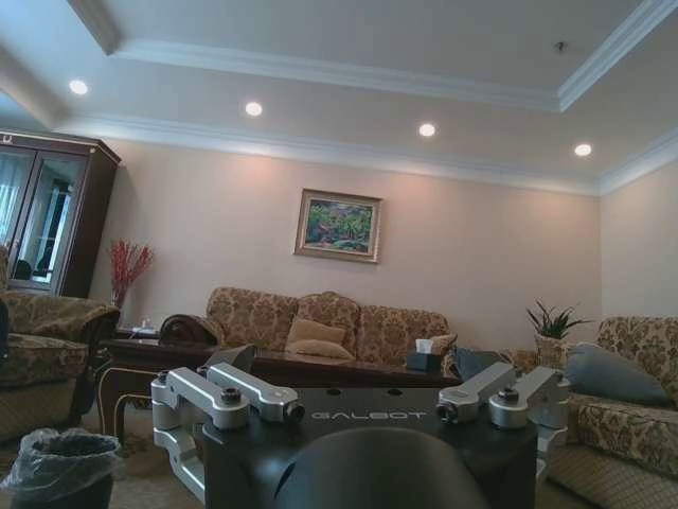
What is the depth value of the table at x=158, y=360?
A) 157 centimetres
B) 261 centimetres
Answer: A
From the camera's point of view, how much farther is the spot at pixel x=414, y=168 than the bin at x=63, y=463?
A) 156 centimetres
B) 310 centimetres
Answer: B
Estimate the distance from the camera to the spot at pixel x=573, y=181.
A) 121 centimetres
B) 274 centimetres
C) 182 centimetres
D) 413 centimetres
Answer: D
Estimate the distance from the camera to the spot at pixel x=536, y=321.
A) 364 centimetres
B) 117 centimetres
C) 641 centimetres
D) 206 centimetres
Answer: A
